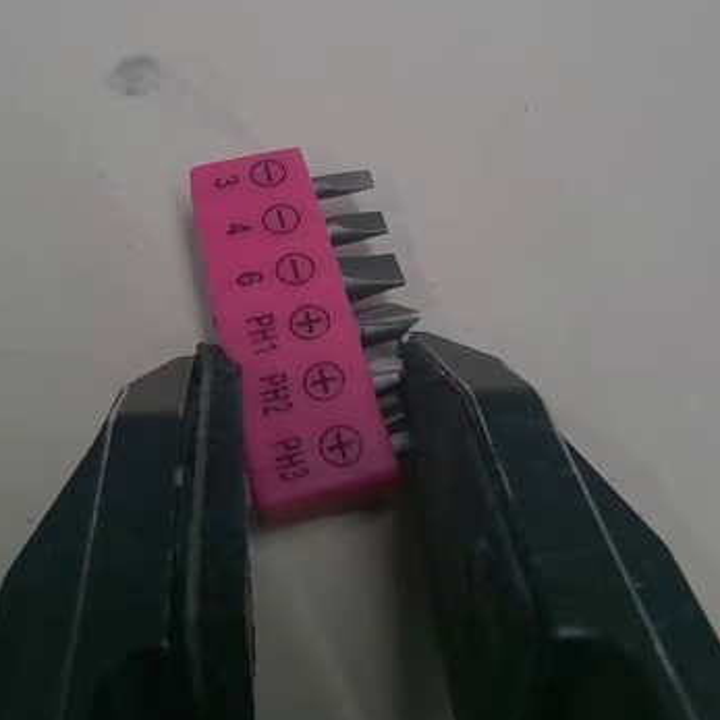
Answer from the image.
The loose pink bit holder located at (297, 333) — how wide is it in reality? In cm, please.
1.6 cm
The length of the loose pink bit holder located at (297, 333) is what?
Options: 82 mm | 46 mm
46 mm
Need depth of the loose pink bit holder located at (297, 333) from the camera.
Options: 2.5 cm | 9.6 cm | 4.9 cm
9.6 cm
